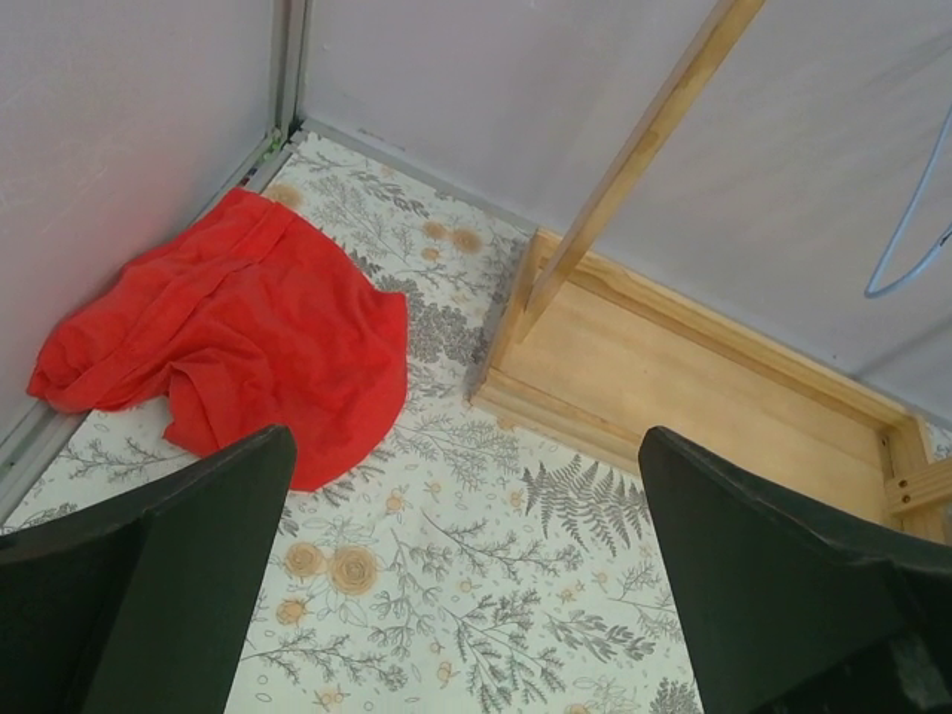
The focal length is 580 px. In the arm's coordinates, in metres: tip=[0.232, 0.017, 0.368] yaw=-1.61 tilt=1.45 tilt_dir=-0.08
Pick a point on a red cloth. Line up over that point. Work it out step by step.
Red cloth: pixel (249, 320)
Spot straight below the gripper: (317, 632)
Gap right in the image ≈ -0.097 m
Gap up in the image ≈ 0.237 m
Image right, in the arm's axes = (cos(yaw), sin(yaw)) = (cos(-1.61), sin(-1.61)) = (-0.039, -0.999)
Image up, in the arm's axes = (-sin(yaw), cos(yaw)) = (0.999, -0.039)
Move = gap right · image right + gap up · image up = -0.097 · (-0.039, -0.999) + 0.237 · (0.999, -0.039) = (0.241, 0.088) m
New position = tip + move = (0.232, 0.017) + (0.241, 0.088) = (0.473, 0.105) m
Length of the move = √(0.241² + 0.088²) = 0.257 m
Already lined up (within 0.02 m)? 0.257 ≥ 0.02, so no
